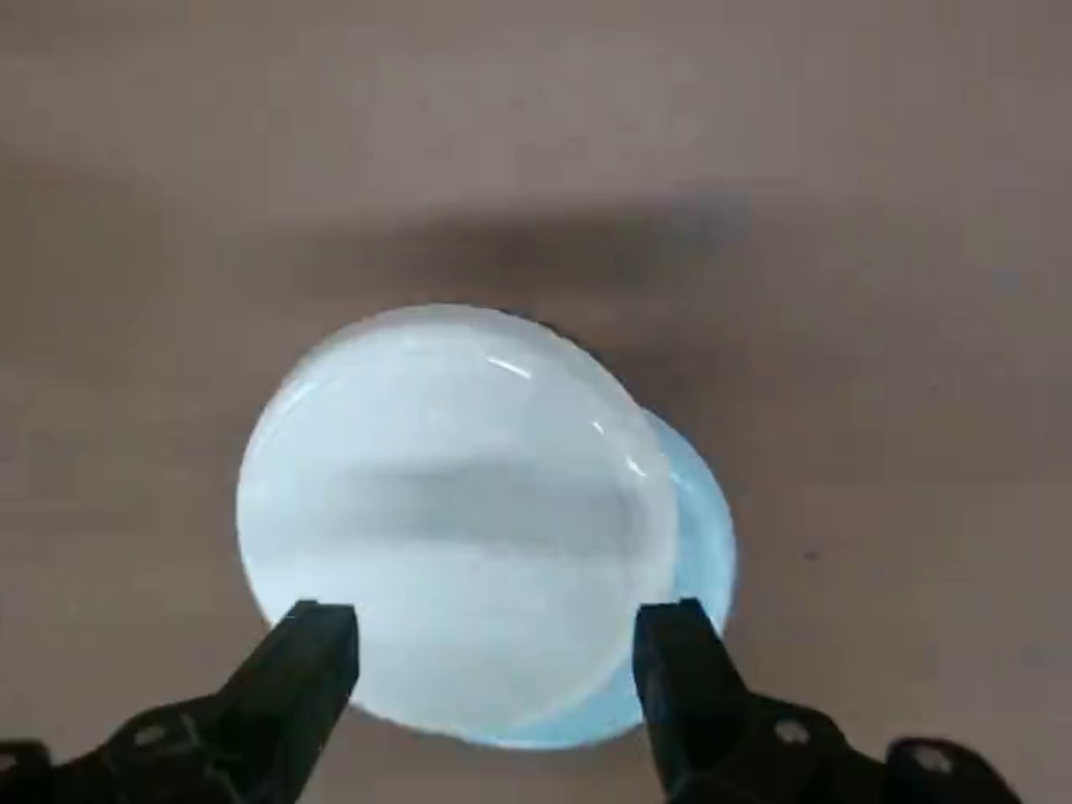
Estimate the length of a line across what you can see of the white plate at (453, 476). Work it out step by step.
Real size ≈ 17.0 cm
Opposite edges: (299, 365), (618, 664)
Size in pixels = sqrt((618 - 299)^2 + (664 - 365)^2) = 437 px
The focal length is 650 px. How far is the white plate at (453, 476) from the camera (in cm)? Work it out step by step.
Distance = focal length * real size / size in pixels = 650 * 17.0 / 437 = 25.3 cm
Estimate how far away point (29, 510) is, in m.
0.295
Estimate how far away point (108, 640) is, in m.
0.318
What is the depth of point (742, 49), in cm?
22.8
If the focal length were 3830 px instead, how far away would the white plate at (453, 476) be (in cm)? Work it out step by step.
Distance = focal length * real size / size in pixels = 3830 * 17.0 / 437 = 149.0 cm
